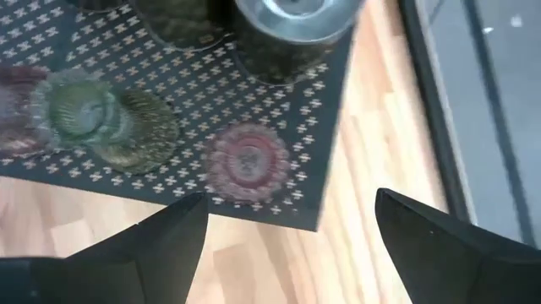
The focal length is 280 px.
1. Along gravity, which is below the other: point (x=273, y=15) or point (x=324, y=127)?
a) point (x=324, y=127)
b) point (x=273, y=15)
a
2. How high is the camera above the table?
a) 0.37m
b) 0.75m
a
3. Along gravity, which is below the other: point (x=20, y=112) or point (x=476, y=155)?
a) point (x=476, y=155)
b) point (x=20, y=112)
a
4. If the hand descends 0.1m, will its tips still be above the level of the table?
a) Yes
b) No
a
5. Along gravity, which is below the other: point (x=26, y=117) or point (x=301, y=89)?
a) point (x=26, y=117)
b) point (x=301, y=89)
b
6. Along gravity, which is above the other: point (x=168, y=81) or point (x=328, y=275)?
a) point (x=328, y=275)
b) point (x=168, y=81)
b
